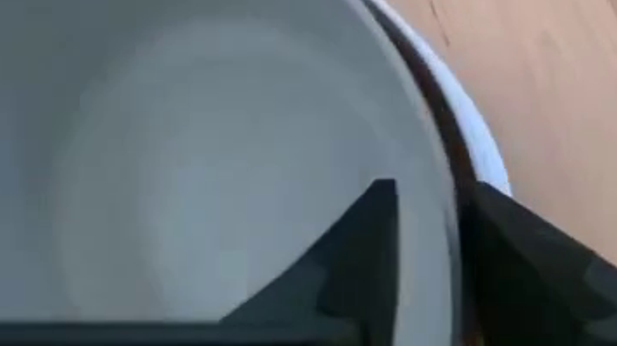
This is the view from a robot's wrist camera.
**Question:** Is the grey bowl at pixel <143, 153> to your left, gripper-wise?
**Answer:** yes

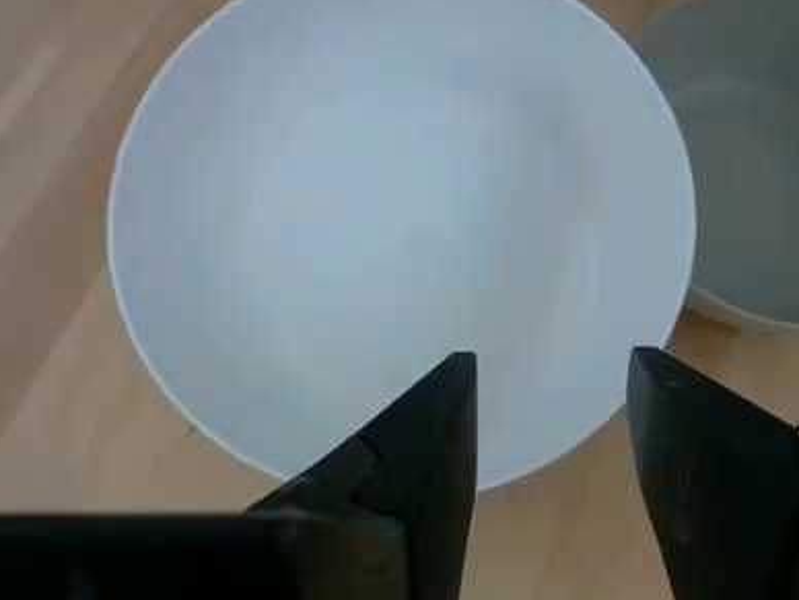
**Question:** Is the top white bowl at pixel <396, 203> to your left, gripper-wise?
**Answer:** yes

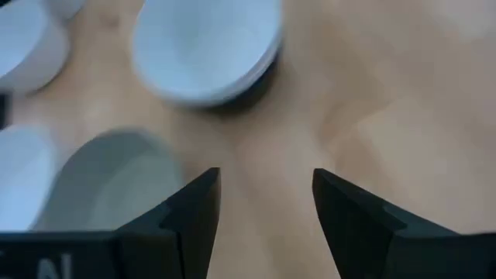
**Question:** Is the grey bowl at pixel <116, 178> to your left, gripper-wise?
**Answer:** yes

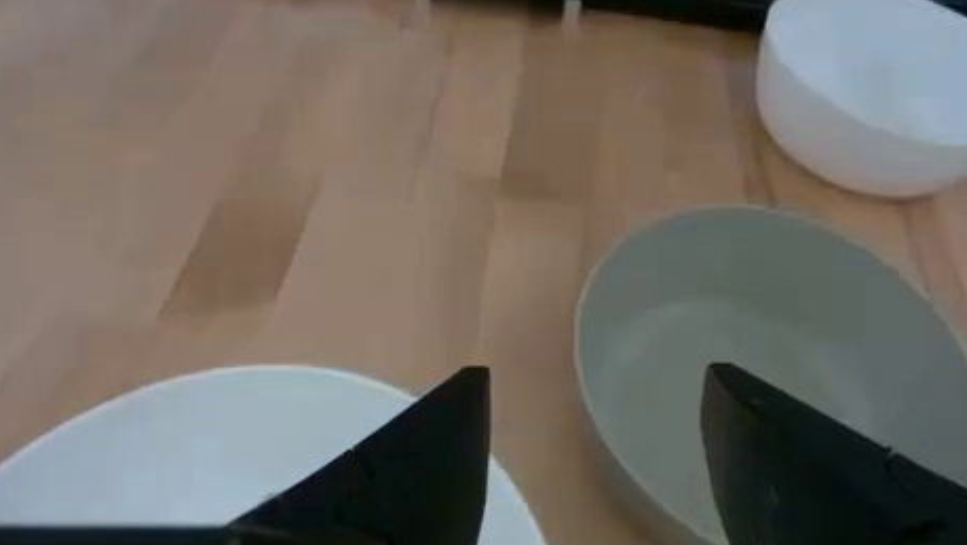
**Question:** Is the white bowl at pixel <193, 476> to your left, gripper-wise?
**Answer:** yes

